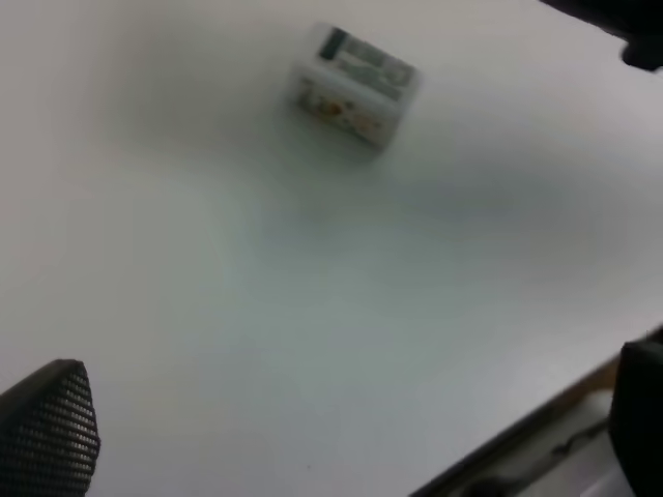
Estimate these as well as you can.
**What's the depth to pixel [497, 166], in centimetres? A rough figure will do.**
44 cm

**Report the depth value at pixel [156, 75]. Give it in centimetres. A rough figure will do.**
41 cm

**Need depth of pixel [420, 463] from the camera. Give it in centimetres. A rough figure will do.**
36 cm

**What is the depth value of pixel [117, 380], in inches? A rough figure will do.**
14 in

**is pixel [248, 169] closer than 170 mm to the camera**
no

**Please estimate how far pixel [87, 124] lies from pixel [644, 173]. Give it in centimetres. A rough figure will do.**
38 cm

